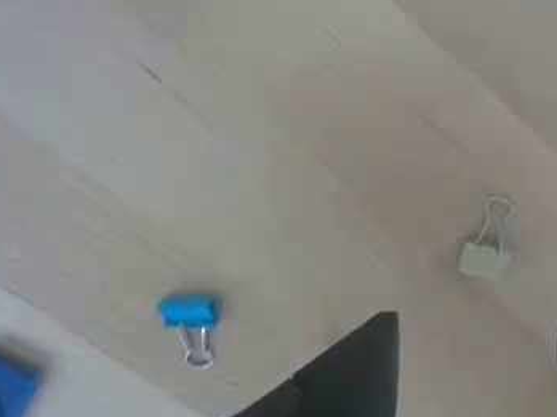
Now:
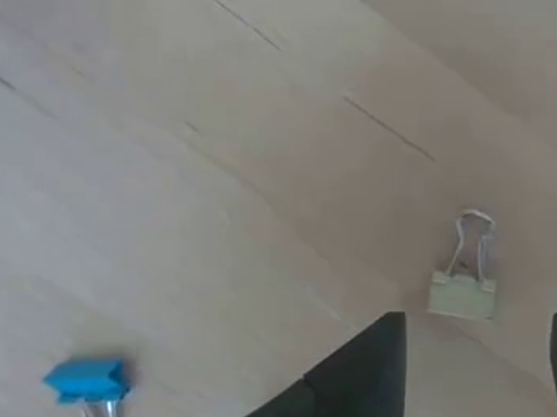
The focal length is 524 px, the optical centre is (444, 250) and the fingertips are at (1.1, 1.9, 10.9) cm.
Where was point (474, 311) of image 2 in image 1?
[493, 274]
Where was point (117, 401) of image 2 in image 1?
[208, 329]
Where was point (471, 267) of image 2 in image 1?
[493, 240]
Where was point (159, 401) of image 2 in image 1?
[240, 333]
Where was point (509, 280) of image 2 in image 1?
[522, 252]
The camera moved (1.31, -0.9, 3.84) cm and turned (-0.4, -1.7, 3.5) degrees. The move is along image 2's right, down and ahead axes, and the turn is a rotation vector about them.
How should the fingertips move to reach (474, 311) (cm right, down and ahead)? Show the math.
In image 1: (493, 274)
Lens distortion: small
Without the rotation = (493, 274) rotated by (0.4, 1.7, -3.5) degrees = (510, 267)
Shift in y = 267 - 311 = -44 px
Pixels from centre = 267 - 250 = 17 px
Depth = (focal length * move down - pixels from centre * move ahead) / shift = (524 * (-0.9) - 17 * 3.84) / (-44) = (-471.6 - 65.28) / (-44) = -536.88 / (-44) = 12.2 cm
Right of the camera = (x - centre x) * depth / focal length = (474 - 444) * 12.2 / 524 = 0.7 cm
Down from the camera = (y - centre y) * depth / focal length = (311 - 250) * 12.2 / 524 = 1.4 cm
From the fingertips = (right, down, depth) - fingertips = (0.7, 1.4, 12.2) - (1.1, 1.9, 10.9) = (-0.4, -0.5, 1.3) cm
Between the fingers? maybe
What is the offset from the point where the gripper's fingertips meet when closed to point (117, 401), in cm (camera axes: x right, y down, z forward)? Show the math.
In image 1: (208, 329)
Lens distortion: small
Without the rotation = (208, 329) rotated by (0.4, 1.7, -3.5) degrees = (232, 338)
Shift in x = 232 - 117 = 115 px
Pixels from centre = 232 - 444 = -212 px
Depth = (focal length * move right - pixels from centre * move ahead) / shift = (524 * 1.31 - (-212) * 3.84) / 115 = (686.44 - (-814.08)) / 115 = 1500.52 / 115 = 13.0 cm
Right of the camera = (x - centre x) * depth / focal length = (117 - 444) * 13.0 / 524 = -8.1 cm
Down from the camera = (y - centre y) * depth / focal length = (401 - 250) * 13.0 / 524 = 3.7 cm
From the fingertips = (right, down, depth) - fingertips = (-8.1, 3.7, 13.0) - (1.1, 1.9, 10.9) = (-9.2, 1.8, 2.1) cm
Between the fingers? no
